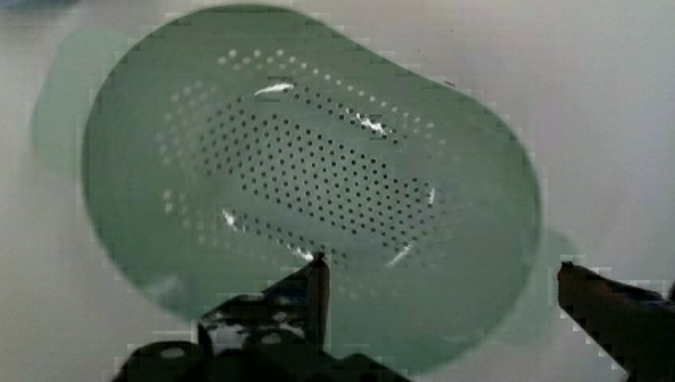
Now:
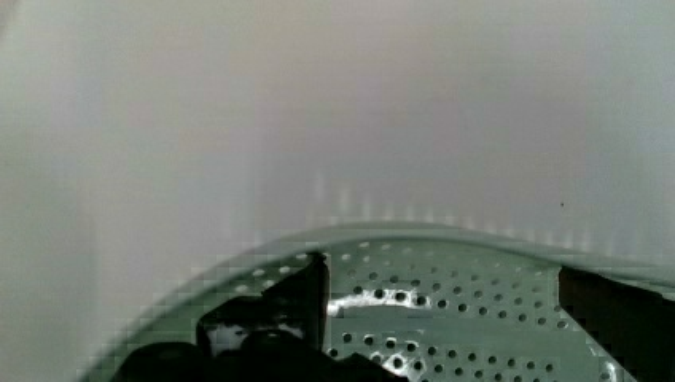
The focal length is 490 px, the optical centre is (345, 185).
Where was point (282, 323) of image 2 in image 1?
on the gripper
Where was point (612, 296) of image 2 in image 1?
on the gripper
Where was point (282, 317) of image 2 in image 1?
on the gripper
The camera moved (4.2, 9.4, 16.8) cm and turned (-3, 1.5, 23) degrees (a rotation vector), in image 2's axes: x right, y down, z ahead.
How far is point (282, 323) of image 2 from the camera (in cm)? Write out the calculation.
Same point in image 1: it moves with the camera, so can't triangulate
Depth ≈ 11.3 cm
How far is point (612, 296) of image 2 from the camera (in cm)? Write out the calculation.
Same point in image 1: it moves with the camera, so can't triangulate
Depth ≈ 14.0 cm
